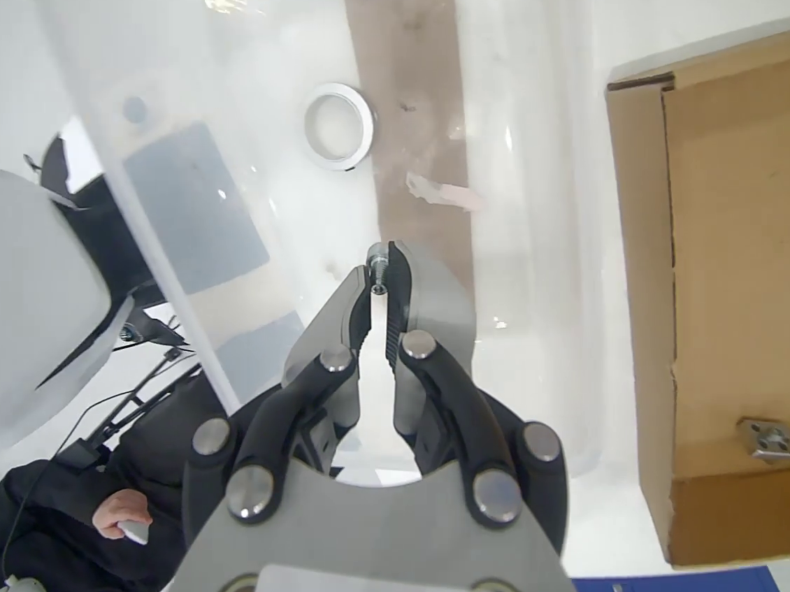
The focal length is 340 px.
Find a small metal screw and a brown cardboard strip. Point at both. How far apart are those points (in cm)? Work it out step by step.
Small metal screw: at (379, 260), depth ~ 12.7 cm
Brown cardboard strip: at (408, 50), depth ~ 18.5 cm
Gap across the image ~ 11.9 cm
Depth gap = 18.5 - 12.7 = 5.8 cm
Total distance = sqrt(gap across the image**2 + depth gap**2) = sqrt(11.9**2 + 5.8**2) = 13.2 cm
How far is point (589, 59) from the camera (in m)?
0.170
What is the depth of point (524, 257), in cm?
21.6
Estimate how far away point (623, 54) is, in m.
0.165
